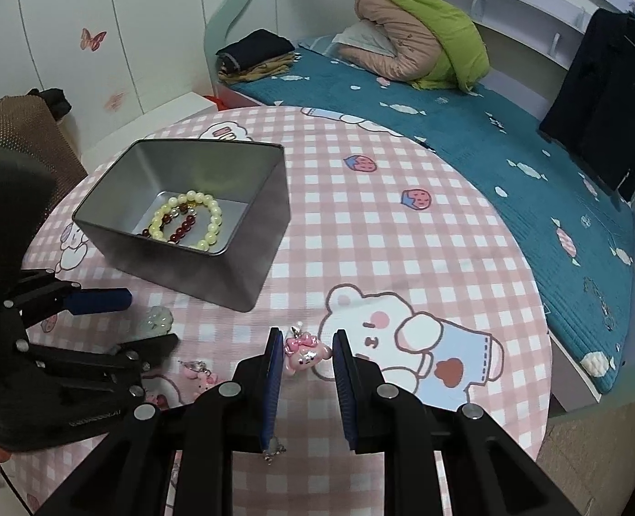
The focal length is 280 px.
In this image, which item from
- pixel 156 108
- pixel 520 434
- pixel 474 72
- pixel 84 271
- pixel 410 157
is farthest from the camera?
pixel 156 108

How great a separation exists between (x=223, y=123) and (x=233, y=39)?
118.9 centimetres

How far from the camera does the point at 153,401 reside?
143 millimetres

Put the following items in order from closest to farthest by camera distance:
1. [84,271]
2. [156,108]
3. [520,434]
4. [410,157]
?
1. [520,434]
2. [84,271]
3. [410,157]
4. [156,108]

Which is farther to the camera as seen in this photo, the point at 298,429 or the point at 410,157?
the point at 410,157

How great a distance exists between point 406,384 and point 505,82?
169.6 cm

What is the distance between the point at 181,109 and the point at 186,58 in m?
0.299

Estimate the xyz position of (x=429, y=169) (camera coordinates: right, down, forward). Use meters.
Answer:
(0.117, -0.093, 0.268)

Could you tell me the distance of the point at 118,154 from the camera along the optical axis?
300 millimetres

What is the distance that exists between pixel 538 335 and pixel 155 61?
1.495 meters

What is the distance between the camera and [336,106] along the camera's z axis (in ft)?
2.901

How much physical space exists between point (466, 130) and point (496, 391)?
985 mm

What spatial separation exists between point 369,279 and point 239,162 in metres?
0.128

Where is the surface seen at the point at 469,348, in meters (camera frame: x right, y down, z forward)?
(0.105, 0.061, 0.167)

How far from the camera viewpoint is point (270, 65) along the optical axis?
101.5cm

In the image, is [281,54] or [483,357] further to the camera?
[281,54]

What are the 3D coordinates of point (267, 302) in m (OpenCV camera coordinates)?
(-0.034, 0.030, 0.188)

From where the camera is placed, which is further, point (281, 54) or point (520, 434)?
point (281, 54)

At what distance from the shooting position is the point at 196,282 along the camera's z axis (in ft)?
0.534

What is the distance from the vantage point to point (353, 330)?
6.98 inches

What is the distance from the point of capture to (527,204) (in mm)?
641

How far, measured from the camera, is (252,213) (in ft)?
0.483

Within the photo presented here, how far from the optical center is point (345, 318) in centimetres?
18.2
